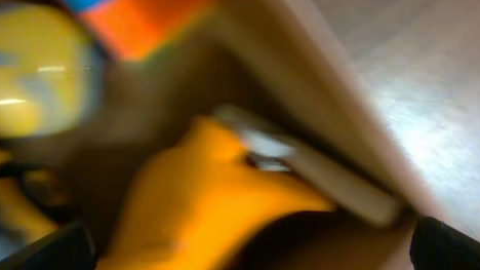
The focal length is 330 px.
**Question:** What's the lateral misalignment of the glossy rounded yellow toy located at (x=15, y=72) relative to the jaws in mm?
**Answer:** For the glossy rounded yellow toy located at (x=15, y=72): 88 mm left.

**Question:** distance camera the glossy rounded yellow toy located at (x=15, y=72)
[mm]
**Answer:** It's 122 mm away.

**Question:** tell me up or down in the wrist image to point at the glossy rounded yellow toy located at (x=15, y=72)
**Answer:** In the picture, up.

